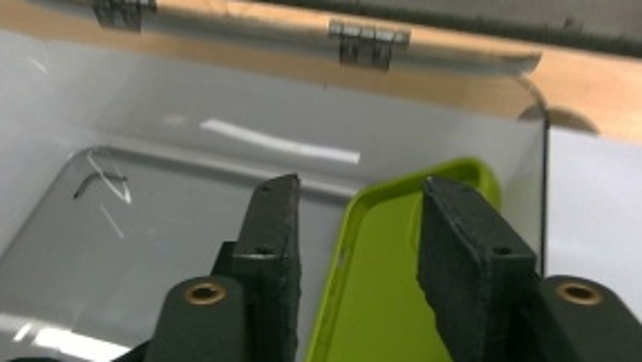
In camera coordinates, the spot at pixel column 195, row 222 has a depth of 24.9 cm.
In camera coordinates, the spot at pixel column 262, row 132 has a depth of 27.8 cm.
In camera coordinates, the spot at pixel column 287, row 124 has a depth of 25.0 cm.
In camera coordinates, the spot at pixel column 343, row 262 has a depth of 22.2 cm.
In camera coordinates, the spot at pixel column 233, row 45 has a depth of 19.5 cm.
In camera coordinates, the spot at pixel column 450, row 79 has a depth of 18.0 cm.
